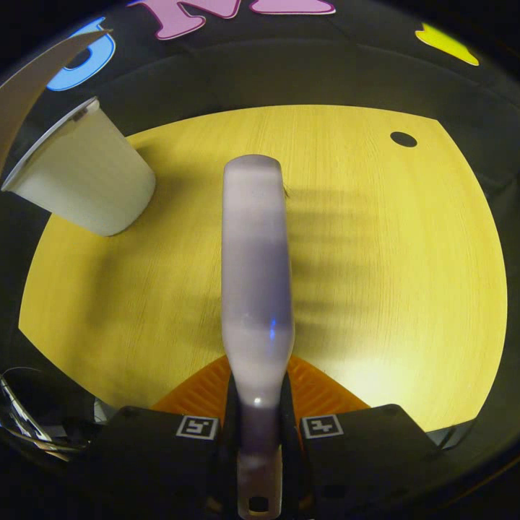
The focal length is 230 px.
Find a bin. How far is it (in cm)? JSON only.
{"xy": [87, 177], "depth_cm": 18.3}
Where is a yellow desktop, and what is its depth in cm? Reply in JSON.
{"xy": [390, 289], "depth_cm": 18.9}
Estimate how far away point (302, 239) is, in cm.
22.4
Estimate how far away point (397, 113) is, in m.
0.22
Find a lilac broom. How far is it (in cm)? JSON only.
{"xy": [256, 267], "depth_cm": 10.3}
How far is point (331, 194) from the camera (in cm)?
22.7
